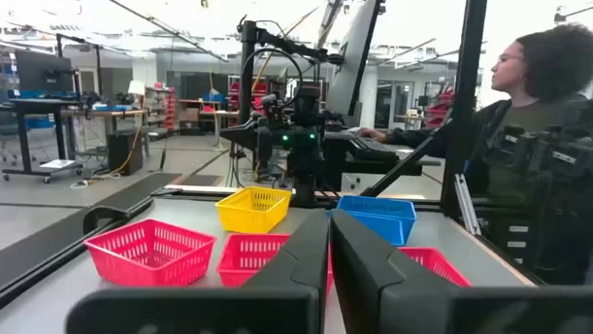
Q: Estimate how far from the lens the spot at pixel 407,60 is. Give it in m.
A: The spot at pixel 407,60 sits about 3.8 meters away.
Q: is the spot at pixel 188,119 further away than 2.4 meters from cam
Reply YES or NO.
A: YES
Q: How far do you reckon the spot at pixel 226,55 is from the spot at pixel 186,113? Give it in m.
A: They're about 0.9 meters apart.
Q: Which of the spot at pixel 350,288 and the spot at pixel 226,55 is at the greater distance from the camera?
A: The spot at pixel 226,55.
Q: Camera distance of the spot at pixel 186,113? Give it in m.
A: The depth is 4.3 meters.
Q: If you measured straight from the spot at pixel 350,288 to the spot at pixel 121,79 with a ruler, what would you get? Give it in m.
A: About 4.8 meters apart.
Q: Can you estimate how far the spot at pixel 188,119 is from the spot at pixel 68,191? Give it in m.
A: About 1.9 meters, straight-line.
